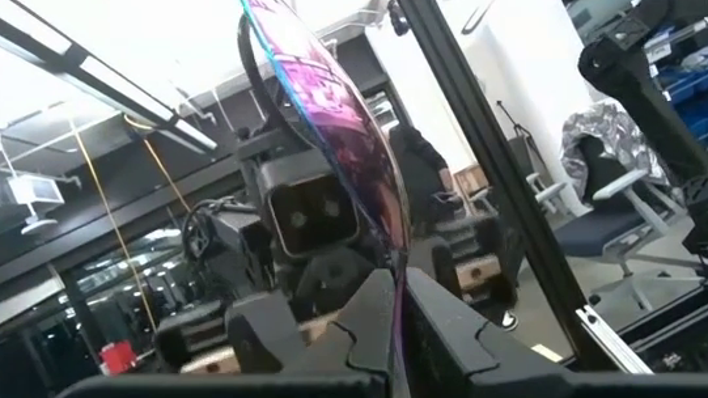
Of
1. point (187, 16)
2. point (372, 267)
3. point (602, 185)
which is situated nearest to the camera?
point (372, 267)

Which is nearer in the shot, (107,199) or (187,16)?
(187,16)

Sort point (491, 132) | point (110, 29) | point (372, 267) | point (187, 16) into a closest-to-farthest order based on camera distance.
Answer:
point (372, 267) → point (491, 132) → point (110, 29) → point (187, 16)

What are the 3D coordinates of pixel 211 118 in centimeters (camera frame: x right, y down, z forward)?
(-157.1, -88.3, 473.0)

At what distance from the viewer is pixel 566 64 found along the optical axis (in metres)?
4.09

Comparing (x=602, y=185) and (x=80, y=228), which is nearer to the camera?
(x=602, y=185)

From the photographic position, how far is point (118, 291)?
438.0cm

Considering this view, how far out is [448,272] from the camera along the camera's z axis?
20.4cm

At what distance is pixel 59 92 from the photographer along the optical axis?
11.668ft

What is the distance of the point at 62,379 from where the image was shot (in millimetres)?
4202

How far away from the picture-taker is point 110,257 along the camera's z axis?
4428 mm

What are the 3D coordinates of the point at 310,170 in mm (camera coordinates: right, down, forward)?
(-22, -15, 224)

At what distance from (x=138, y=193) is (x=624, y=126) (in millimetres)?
4422

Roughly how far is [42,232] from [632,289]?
5.22 meters

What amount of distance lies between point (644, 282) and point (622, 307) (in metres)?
0.19

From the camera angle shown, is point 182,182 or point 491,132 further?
point 182,182

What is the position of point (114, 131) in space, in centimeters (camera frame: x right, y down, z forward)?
(-249.3, -69.9, 445.9)

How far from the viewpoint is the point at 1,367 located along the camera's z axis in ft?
13.61

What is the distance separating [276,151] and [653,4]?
1.751 ft

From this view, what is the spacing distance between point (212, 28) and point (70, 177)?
7.525 feet

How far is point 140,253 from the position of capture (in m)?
4.46

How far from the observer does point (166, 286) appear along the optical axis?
4425mm

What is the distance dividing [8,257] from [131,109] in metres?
2.93
